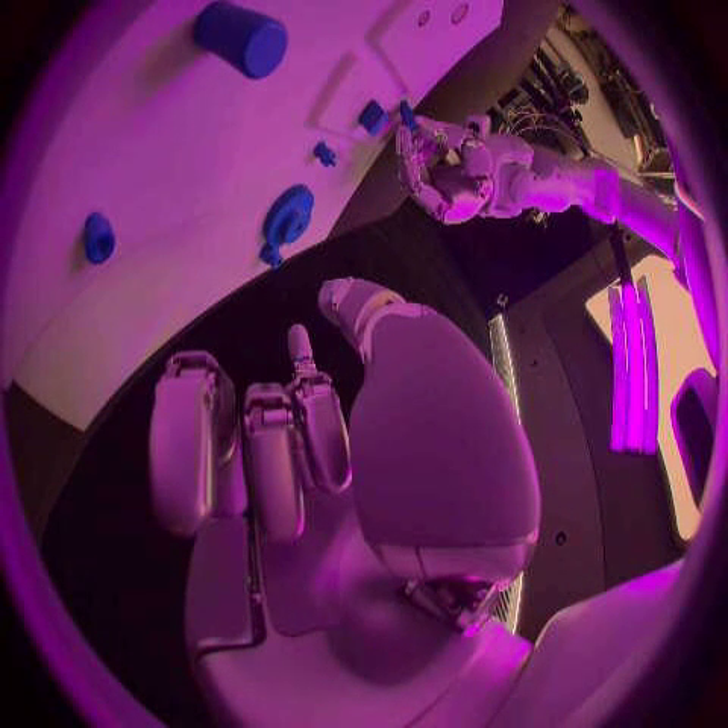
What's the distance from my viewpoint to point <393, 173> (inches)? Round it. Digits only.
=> 14
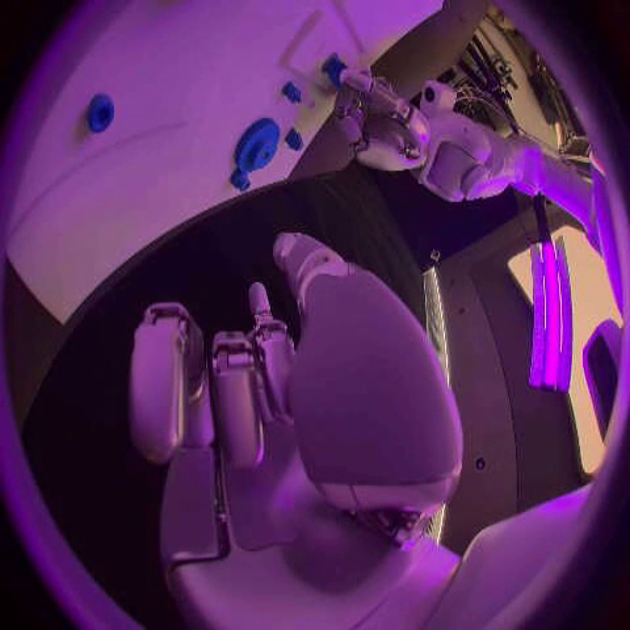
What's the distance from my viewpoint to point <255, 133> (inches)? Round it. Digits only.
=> 6
